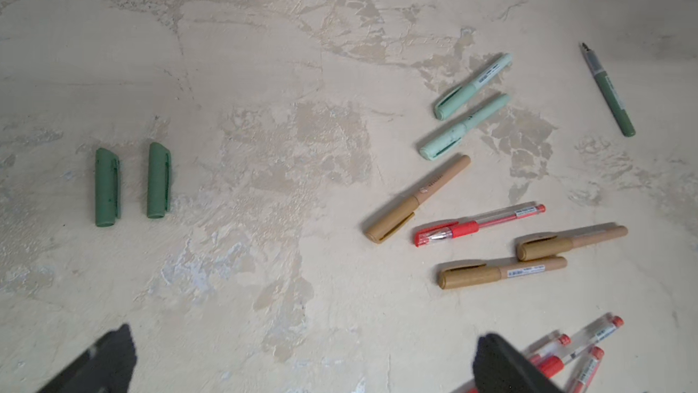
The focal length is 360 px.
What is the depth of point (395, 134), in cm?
36.1
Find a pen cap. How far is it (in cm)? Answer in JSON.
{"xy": [158, 205], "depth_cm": 28.0}
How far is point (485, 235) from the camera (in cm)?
34.3
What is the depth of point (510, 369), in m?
0.080
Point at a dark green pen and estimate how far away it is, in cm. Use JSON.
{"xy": [598, 72], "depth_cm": 44.7}
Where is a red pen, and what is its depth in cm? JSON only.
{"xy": [449, 230], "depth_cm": 32.6}
